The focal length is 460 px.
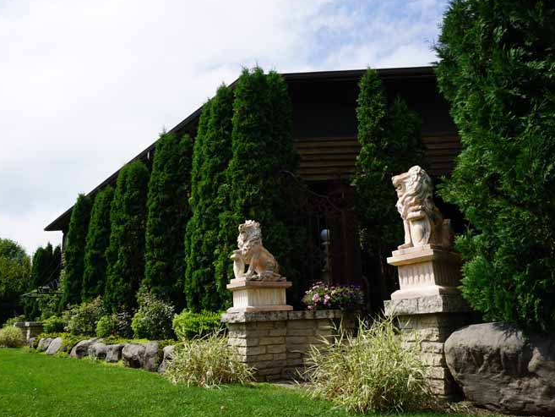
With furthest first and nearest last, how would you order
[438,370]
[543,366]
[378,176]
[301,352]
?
[378,176], [301,352], [438,370], [543,366]

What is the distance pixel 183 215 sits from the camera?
13.1 meters

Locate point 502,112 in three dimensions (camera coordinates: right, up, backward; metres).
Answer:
(2.27, 0.97, -4.79)

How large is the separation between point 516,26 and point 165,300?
1018 centimetres

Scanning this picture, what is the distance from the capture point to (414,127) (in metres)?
9.96

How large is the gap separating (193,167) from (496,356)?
860 centimetres

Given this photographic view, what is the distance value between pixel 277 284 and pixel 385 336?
296 centimetres

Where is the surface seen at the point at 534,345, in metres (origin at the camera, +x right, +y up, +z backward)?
(2.37, -1.26, -4.38)

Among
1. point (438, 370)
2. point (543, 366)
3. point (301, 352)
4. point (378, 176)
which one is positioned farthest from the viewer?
point (378, 176)

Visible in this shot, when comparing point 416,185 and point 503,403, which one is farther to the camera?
point 416,185

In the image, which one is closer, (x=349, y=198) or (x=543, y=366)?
(x=543, y=366)

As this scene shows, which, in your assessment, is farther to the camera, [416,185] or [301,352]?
[301,352]

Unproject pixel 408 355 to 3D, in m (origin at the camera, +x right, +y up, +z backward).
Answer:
(1.36, -1.53, -4.90)

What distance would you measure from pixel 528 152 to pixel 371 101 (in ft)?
19.6

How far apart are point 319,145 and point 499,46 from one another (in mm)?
7454

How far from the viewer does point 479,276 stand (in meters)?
4.71

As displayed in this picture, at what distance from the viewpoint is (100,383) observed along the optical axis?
7.21 metres

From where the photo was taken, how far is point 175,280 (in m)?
12.6

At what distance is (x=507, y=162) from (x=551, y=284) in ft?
3.93

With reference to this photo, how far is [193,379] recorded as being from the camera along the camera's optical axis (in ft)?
22.3

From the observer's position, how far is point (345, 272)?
9.21m

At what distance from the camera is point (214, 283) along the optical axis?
33.6 ft

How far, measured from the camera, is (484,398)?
469 cm
